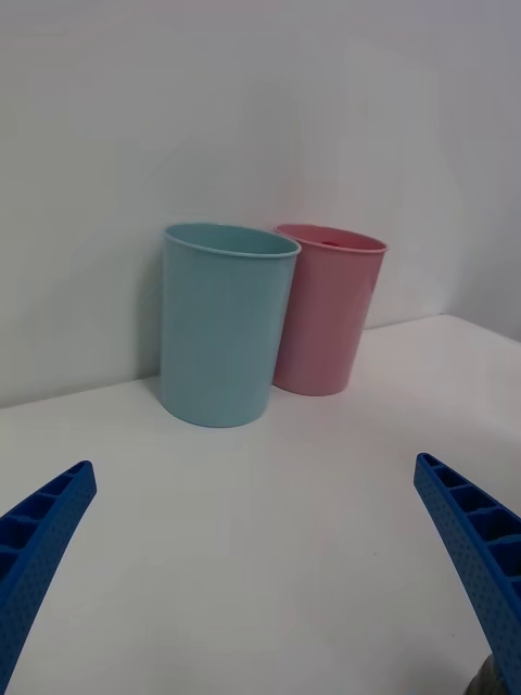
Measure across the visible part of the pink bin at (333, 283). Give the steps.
Actual size ≈ 26.5 cm
Edges: (329, 394), (331, 228)
Apparent size = sqrt((331 - 329)^2 + (394 - 228)^2) = 166 px
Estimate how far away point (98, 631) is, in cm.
29.7
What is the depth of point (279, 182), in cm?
62.1
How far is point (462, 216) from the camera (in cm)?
94.8
